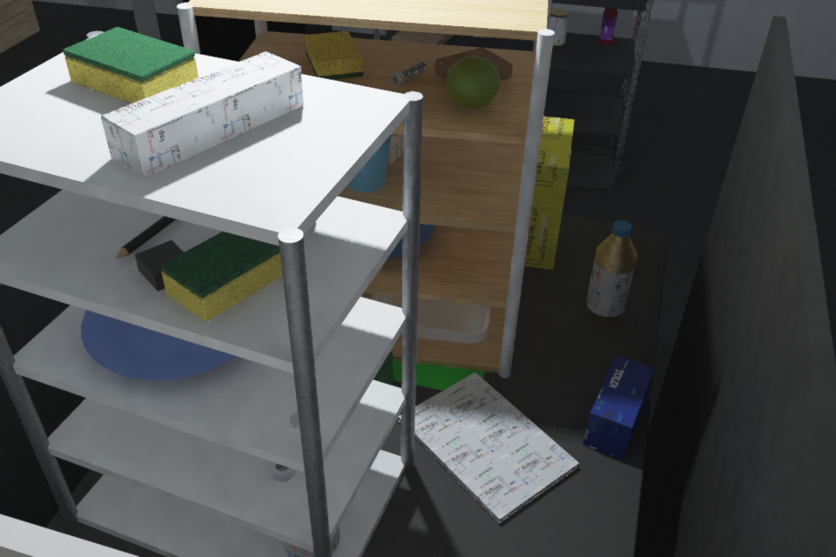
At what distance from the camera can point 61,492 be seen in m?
1.026

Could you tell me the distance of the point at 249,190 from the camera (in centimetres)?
65.8

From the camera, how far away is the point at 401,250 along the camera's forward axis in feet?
4.188

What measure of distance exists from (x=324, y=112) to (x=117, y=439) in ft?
1.652

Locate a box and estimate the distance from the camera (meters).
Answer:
(618,406), 1.154 meters

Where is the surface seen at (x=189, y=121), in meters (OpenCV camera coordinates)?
(-0.192, -0.132, 0.677)

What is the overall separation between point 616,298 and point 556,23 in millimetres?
1703

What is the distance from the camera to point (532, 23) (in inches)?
37.79

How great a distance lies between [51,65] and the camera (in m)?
0.832

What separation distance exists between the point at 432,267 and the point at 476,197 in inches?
5.99

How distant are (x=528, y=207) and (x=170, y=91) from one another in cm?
53.2

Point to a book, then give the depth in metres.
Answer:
(489, 446), 1.168 metres

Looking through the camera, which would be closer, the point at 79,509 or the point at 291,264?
the point at 291,264

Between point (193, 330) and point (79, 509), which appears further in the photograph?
point (79, 509)

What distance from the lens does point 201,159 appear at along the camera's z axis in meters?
0.693

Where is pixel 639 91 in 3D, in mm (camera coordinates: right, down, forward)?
(990, -834, 3607)

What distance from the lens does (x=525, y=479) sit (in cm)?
112.5

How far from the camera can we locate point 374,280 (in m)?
1.239

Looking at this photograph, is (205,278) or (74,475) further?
(74,475)
